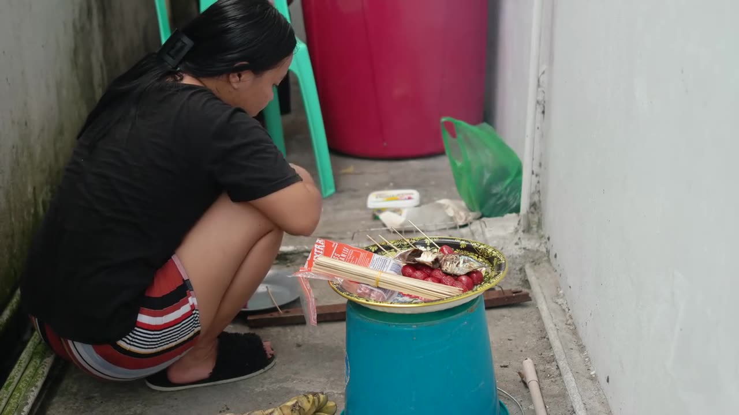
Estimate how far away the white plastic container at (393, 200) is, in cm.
271.7
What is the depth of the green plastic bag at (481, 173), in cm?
248.2
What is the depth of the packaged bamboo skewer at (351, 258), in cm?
138.8
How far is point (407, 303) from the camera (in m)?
1.392
